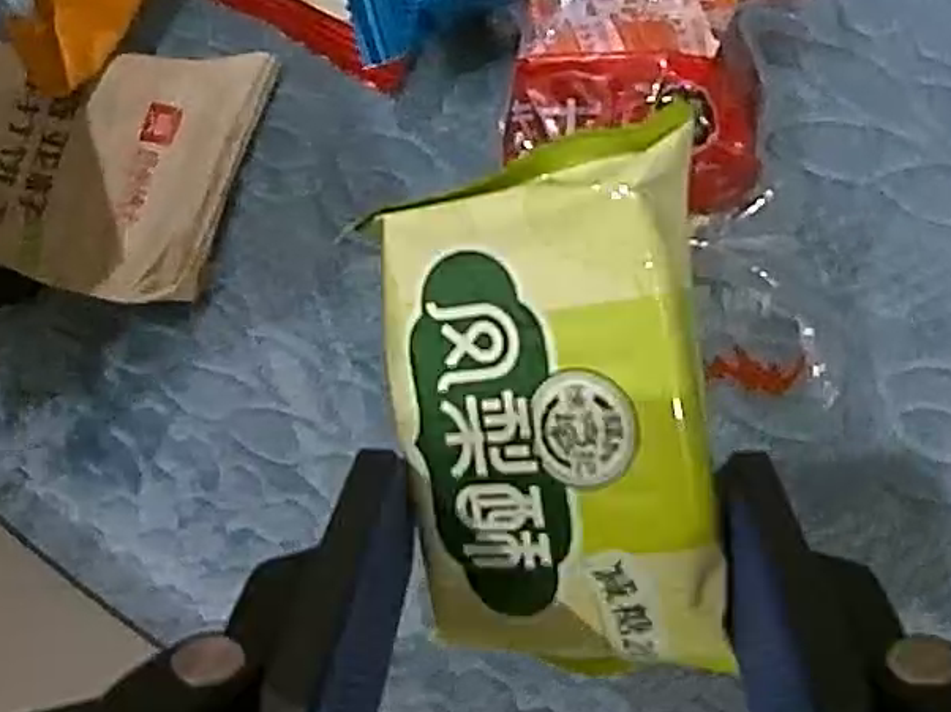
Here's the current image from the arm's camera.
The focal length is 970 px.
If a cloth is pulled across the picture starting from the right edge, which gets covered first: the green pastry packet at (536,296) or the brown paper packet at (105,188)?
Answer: the green pastry packet
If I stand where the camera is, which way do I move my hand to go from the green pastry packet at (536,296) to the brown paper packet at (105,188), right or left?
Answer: left
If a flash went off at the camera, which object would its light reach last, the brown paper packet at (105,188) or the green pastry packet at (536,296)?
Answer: the brown paper packet
